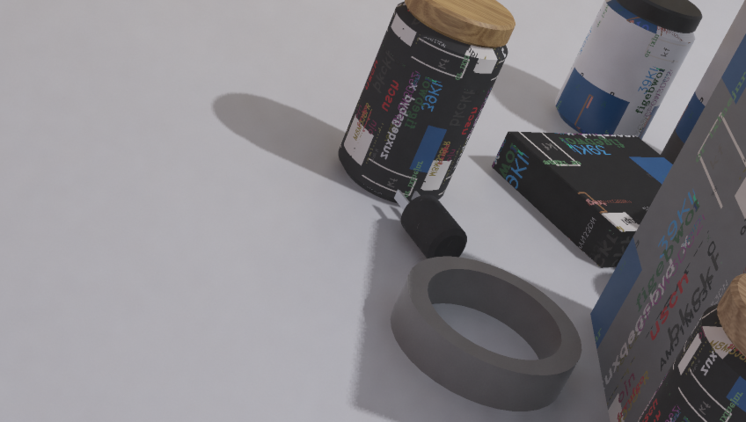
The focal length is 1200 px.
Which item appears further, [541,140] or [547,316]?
[541,140]

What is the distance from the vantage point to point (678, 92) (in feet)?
3.84

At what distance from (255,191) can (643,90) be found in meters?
0.38

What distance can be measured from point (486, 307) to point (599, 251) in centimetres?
13.6

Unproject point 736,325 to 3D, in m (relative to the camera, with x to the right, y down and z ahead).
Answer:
(0.138, 0.043, 0.455)

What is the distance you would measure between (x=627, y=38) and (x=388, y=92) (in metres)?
0.29

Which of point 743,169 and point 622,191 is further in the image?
point 622,191

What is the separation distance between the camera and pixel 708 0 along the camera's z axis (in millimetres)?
1576

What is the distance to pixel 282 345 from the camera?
57.7cm

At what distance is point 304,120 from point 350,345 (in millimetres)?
243

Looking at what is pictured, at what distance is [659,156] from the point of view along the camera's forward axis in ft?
2.96

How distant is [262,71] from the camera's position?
33.35 inches

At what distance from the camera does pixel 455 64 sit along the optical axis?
2.289 feet

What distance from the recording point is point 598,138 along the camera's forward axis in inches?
35.02

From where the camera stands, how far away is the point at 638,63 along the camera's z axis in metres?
0.93

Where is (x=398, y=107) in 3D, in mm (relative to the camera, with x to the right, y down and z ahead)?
(15, -62, 716)

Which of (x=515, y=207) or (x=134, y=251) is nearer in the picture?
(x=134, y=251)
